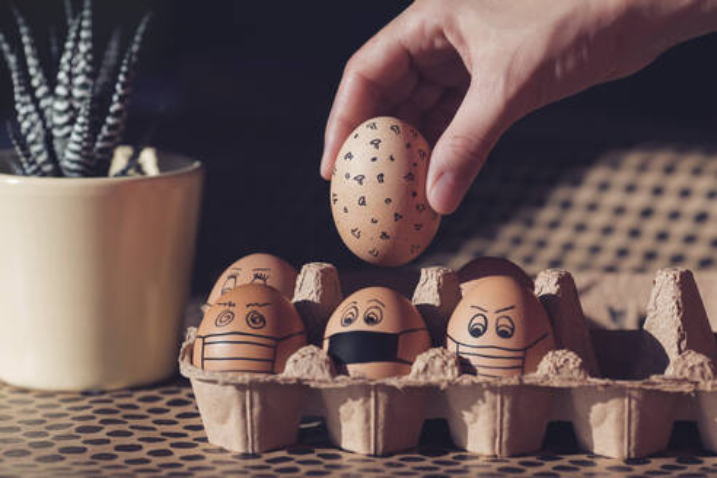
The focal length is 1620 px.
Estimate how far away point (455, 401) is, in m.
0.612
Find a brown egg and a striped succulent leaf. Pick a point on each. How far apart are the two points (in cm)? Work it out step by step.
Brown egg: pixel (384, 193), depth ~ 65.4 cm
Striped succulent leaf: pixel (120, 99), depth ~ 72.5 cm
Offset across the image ~ 12.5 cm
Depth offset = 72.5 - 65.4 = 7.1 cm
Total distance = sqrt(offset across the image**2 + depth offset**2) = sqrt(12.5**2 + 7.1**2) = 14.4 cm
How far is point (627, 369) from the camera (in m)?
0.673
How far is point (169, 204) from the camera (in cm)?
69.6
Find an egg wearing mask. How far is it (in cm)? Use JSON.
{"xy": [248, 331], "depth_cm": 61.1}
